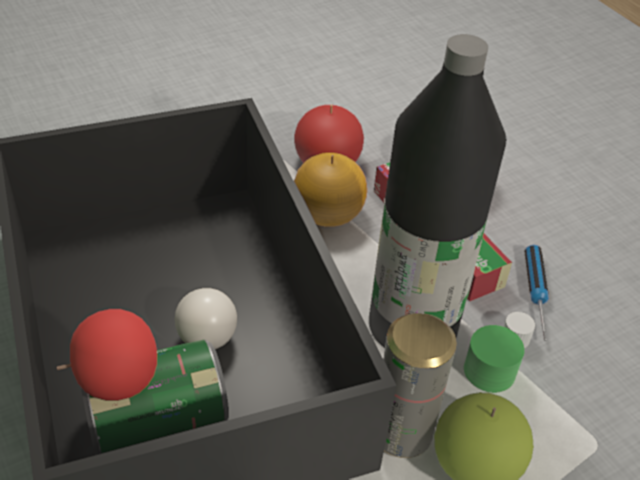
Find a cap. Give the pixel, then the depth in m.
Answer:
(521,326), 0.802 m

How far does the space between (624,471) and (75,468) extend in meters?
0.453

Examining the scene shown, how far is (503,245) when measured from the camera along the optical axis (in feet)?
2.998

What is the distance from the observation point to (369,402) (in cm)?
63.1

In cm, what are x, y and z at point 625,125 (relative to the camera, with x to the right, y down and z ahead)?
(39.0, -14.6, 108.2)

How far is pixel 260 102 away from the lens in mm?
1079

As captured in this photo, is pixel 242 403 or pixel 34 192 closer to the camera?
pixel 242 403

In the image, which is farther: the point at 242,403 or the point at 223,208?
the point at 223,208

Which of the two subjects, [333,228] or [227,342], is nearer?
[227,342]

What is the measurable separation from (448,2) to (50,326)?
79.6cm

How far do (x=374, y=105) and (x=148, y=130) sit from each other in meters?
0.342

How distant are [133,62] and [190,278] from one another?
16.05 inches

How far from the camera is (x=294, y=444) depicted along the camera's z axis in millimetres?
636

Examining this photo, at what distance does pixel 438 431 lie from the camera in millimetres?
687

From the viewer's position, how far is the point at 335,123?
3.069 feet

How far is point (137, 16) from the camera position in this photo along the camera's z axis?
1.213 m

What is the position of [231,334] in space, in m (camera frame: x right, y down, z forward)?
(-0.081, 0.086, 0.772)

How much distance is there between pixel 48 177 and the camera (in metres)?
0.851
